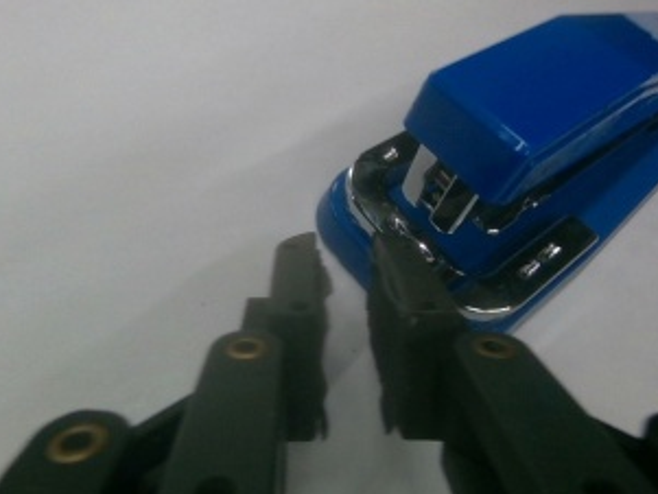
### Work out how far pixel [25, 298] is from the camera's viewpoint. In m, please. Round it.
0.10 m.

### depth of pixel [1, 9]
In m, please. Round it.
0.15 m.

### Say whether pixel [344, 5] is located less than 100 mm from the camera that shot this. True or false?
False.

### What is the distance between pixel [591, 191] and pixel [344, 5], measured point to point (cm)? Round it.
11 cm.

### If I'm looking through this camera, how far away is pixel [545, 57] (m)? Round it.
0.09 m.

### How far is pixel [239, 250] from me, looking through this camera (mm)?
119 mm.

